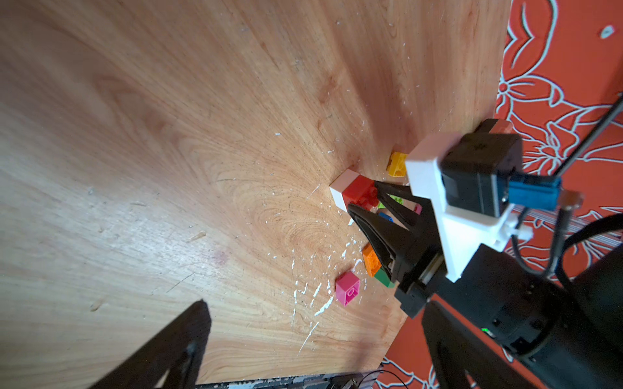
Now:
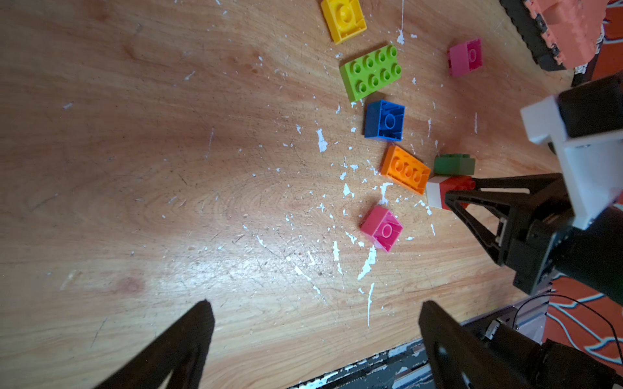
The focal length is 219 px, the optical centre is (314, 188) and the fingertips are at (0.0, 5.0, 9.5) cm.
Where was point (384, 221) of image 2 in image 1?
[354, 285]
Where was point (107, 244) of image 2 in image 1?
[231, 223]
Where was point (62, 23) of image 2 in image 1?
[307, 94]
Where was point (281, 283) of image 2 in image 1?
[282, 297]
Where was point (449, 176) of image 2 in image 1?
[387, 273]
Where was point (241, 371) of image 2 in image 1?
[223, 354]
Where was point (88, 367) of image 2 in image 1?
[153, 307]
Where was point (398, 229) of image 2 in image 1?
[355, 293]
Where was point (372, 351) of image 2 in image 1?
[288, 373]
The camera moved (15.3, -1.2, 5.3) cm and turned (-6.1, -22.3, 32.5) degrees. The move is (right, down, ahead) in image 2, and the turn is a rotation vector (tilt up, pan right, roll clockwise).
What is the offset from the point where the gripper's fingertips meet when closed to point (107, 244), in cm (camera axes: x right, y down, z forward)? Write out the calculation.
Match in image 1: (231, 223)
Lens distortion: small
Corrected for the turn = (231, 223) rotated by (6.1, 22.3, -32.5) degrees = (339, 213)
Disparity in x = 339 - 107 = 232 px
Pixels from centre = 339 - 314 = 25 px
Depth = (focal length * move right - pixels from centre * move ahead) / disparity = (219 * 15.3 - 25 * 5.3) / 232 = (3350.7 - 132.5) / 232 = 3218.2 / 232 = 13.9 cm
Right of the camera: about -13.3 cm
Down from the camera: about 3.4 cm
Offset = (right, down, depth) - fingertips = (-13.3, 3.4, 13.9) - (0.0, 5.0, 9.5) = (-13.3, -1.6, 4.4) cm
Between the fingers? no
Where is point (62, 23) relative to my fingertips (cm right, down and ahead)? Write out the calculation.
Match in image 1: (307, 94)
Lens distortion: small
Corrected for the turn = (307, 94) rotated by (6.1, 22.3, -32.5) degrees = (331, 60)
Disparity in x = 331 - 62 = 269 px
Pixels from centre = 331 - 314 = 17 px
Depth = (focal length * move right - pixels from centre * move ahead) / disparity = (219 * 15.3 - 17 * 5.3) / 269 = (3350.7 - 90.1) / 269 = 3260.6 / 269 = 12.1 cm
Right of the camera: about -14.0 cm
Down from the camera: about -8.5 cm
Offset = (right, down, depth) - fingertips = (-14.0, -8.5, 12.1) - (0.0, 5.0, 9.5) = (-14.0, -13.5, 2.6) cm
Between the fingers? no
